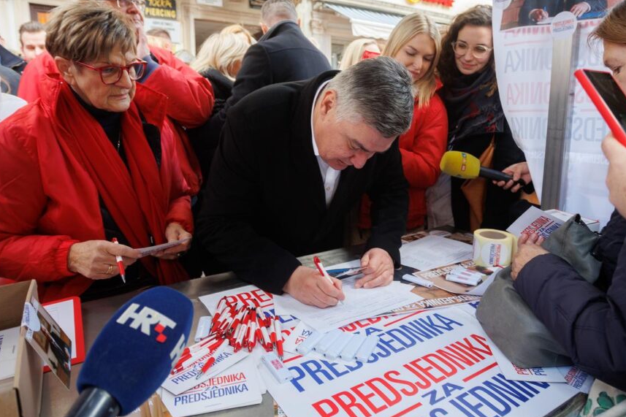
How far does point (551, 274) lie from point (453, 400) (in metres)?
0.39

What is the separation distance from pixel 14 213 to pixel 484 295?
4.95 feet

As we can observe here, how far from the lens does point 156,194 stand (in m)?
1.74

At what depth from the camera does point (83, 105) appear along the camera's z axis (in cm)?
160

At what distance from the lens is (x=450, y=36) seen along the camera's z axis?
2.30 m

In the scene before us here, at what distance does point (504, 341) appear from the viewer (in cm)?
111

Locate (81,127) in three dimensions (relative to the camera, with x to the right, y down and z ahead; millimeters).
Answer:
(-839, -300, 1561)

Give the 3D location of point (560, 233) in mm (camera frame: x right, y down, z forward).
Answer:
(730, 71, 1206)

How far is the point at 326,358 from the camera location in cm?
112

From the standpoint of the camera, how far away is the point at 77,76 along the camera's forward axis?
1543 mm

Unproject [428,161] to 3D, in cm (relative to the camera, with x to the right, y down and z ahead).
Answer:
(61, -25, 217)

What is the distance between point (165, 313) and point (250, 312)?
0.68m

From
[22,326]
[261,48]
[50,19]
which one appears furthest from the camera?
[261,48]

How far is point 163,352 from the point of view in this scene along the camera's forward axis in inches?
23.7

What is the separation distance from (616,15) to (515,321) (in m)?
0.81

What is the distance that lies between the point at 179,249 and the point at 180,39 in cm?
818

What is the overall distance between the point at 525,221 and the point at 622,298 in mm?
701

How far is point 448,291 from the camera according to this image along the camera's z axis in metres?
1.46

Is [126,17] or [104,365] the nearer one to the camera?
[104,365]

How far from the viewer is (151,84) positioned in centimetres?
191

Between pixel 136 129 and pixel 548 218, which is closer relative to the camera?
pixel 548 218

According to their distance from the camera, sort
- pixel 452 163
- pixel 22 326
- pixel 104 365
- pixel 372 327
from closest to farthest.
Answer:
1. pixel 104 365
2. pixel 22 326
3. pixel 372 327
4. pixel 452 163
